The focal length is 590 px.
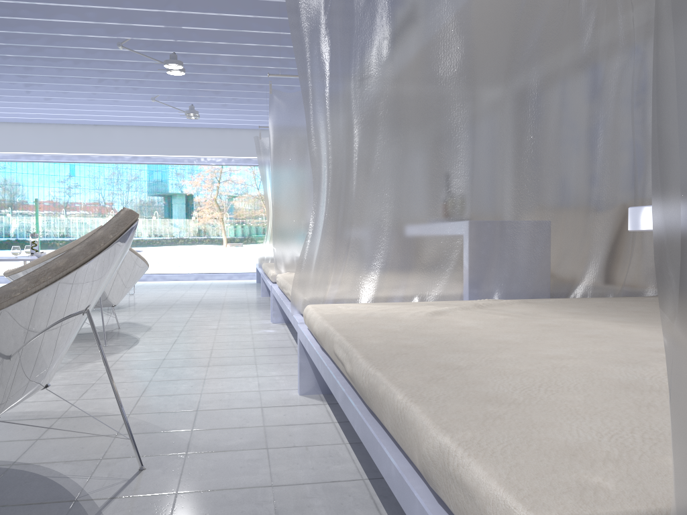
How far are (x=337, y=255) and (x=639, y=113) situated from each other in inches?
65.1

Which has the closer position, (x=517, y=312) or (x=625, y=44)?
(x=517, y=312)

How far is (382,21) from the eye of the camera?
258 centimetres

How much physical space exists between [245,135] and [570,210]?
7.53 metres

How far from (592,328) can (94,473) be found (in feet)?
4.89

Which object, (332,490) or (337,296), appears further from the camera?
(337,296)

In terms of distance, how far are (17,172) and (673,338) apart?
1205 cm

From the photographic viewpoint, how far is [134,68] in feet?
20.6

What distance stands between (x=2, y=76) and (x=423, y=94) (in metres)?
5.97

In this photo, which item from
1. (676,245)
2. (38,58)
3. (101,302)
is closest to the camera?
(676,245)

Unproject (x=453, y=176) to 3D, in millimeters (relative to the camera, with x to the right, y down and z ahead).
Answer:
(494, -367, 2678)

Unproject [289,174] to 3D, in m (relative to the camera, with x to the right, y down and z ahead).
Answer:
(-0.43, -0.66, 4.75)

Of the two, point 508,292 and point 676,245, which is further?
point 508,292

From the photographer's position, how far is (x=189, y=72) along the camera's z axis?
6.37 metres

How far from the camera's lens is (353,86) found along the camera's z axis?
262 centimetres

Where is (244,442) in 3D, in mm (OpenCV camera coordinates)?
(-324, 607, 1946)

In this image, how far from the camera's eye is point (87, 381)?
2805mm

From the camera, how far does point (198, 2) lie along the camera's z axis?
184 inches

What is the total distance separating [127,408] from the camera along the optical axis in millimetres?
2344

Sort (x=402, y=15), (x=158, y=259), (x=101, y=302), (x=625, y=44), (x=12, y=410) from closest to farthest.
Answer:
(x=12, y=410) < (x=402, y=15) < (x=625, y=44) < (x=101, y=302) < (x=158, y=259)

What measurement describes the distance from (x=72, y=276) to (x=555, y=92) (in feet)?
7.30

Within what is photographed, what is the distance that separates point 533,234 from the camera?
2.76 metres

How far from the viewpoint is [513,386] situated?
3.47 feet
